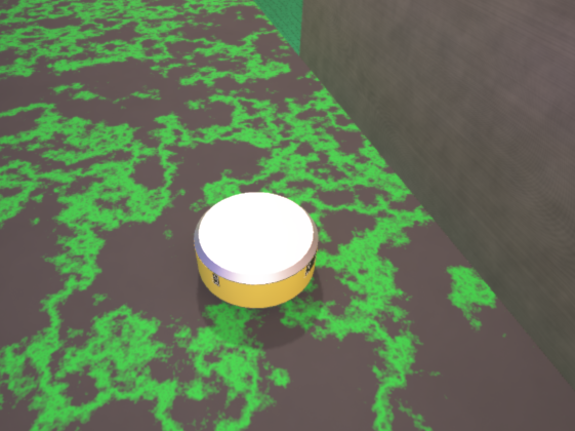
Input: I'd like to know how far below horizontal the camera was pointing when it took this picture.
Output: 44°
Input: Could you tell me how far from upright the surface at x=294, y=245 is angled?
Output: 90°
